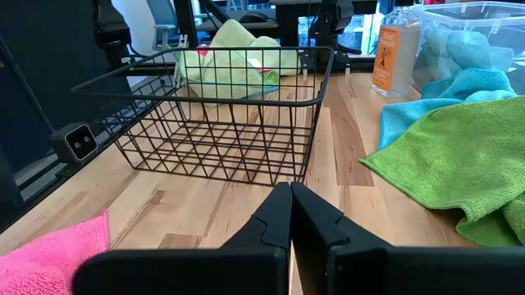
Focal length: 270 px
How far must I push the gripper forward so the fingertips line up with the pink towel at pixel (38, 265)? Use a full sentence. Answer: In the pointing direction, the distance still to close between the jaws and the pink towel at pixel (38, 265) is 82 millimeters.
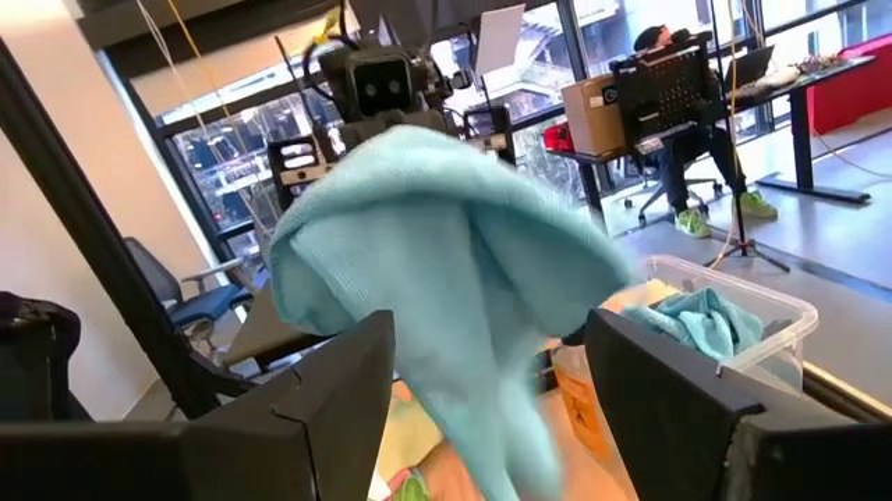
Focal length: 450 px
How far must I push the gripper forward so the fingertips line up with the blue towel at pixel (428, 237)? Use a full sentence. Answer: In the pointing direction, the distance still to close between the jaws and the blue towel at pixel (428, 237) is 48 millimeters.
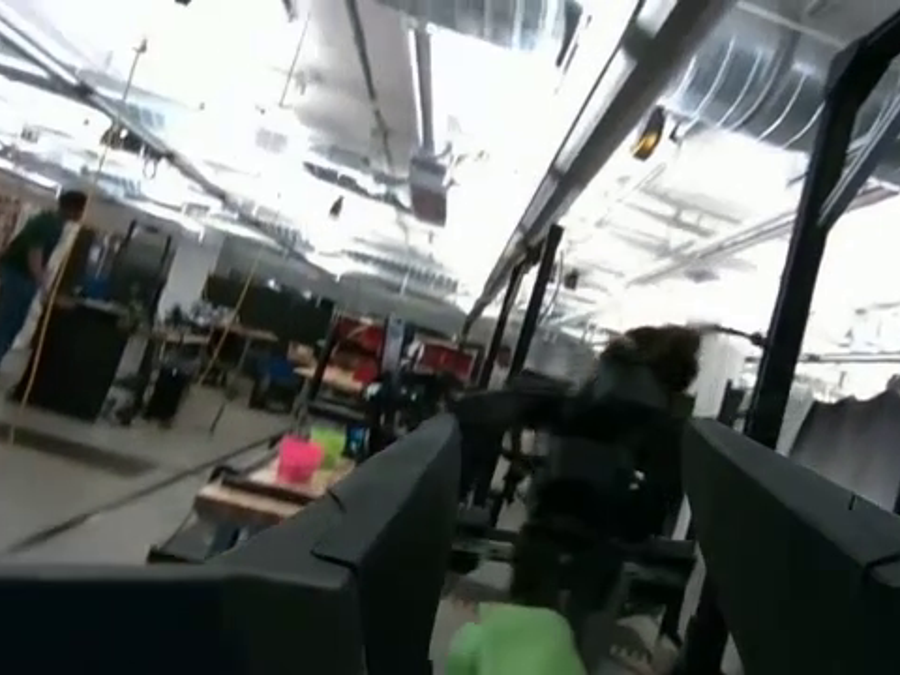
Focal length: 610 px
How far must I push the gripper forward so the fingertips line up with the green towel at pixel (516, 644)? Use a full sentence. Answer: In the pointing direction, the distance still to close between the jaws and the green towel at pixel (516, 644) is 181 millimeters.
